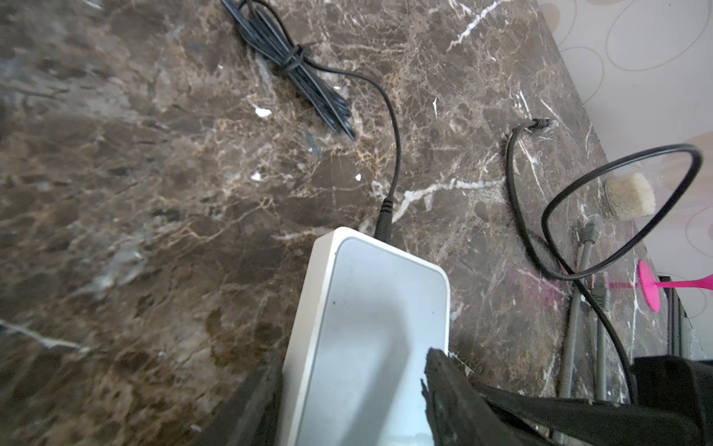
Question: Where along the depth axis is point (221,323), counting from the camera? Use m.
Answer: 0.093m

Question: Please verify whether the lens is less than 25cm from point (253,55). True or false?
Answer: true

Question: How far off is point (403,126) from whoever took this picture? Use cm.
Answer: 17.1cm

